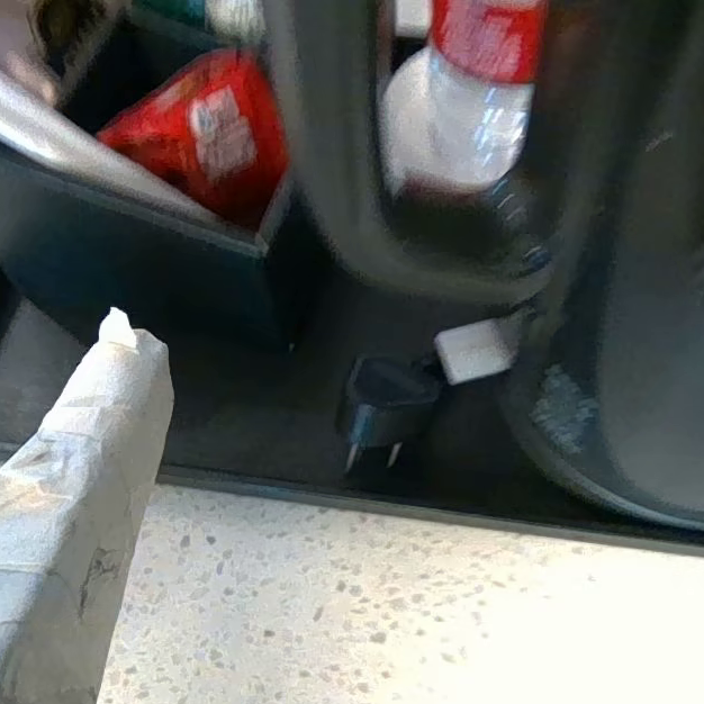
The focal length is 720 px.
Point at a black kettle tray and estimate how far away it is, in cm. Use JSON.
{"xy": [252, 445], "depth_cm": 24.2}
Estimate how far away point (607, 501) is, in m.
0.222
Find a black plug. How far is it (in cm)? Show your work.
Position in the image: (391, 386)
Endpoints: (339, 403), (424, 429)
Apparent span = sqrt((424 - 339)**2 + (429 - 403)**2) = 89 px
Physical span ~ 2.9 cm
Distance from the camera = focal length * physical span / apparent span = 720 * 2.9 / 89 = 23.5 cm
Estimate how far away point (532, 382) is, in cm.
21.5
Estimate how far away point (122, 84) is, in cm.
27.1
